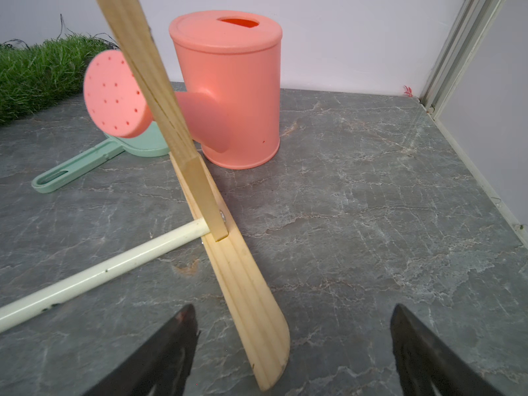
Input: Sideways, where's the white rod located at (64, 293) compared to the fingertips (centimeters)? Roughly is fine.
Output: 16 to the left
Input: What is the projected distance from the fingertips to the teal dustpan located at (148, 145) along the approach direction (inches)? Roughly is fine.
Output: 7
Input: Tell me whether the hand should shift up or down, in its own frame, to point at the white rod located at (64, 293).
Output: down
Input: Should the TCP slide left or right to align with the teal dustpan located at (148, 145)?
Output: left
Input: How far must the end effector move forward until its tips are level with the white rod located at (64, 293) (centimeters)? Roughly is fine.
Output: 4
